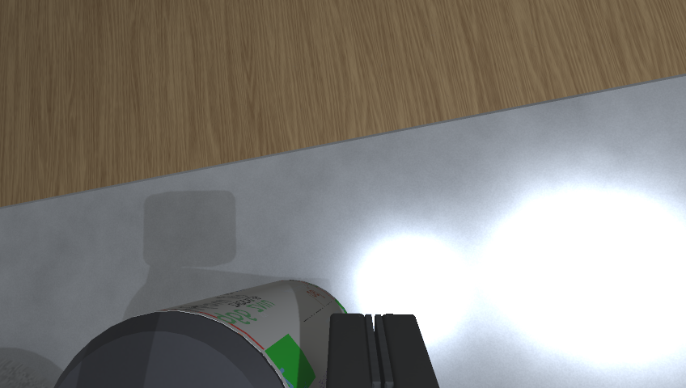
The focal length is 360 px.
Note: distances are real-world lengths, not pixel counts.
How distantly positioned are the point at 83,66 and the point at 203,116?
46.8 cm

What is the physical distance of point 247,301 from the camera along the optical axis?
118mm

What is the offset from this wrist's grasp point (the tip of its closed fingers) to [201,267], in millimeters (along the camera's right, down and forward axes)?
(-90, -3, 95)

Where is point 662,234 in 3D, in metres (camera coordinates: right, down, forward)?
(0.152, 0.019, 0.171)

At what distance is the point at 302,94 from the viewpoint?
100.1 cm

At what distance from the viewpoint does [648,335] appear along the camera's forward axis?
0.543ft

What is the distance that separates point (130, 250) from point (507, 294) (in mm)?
214

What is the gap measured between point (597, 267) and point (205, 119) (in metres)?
1.044

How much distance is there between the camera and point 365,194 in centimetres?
19.7

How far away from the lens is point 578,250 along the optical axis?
0.576 feet

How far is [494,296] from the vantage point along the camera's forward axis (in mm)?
179

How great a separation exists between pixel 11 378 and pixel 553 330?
0.290m

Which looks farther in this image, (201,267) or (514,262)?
(201,267)

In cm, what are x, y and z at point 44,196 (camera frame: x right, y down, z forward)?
(-90.8, 0.9, 109.1)

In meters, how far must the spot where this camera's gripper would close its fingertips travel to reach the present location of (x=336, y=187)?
0.103

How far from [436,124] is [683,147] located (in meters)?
0.118

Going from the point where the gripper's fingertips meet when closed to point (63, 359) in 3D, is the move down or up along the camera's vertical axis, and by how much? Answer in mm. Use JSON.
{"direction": "down", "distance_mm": 52}

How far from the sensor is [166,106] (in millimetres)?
1069

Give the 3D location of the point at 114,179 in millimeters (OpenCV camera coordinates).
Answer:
(-676, -42, 1060)

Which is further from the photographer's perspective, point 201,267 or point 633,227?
point 201,267

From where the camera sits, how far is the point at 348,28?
3.309 ft

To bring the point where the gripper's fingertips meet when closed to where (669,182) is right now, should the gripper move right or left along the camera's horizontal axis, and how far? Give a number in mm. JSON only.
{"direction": "right", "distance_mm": 149}

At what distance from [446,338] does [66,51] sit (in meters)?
1.467

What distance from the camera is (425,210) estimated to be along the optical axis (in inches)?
7.50
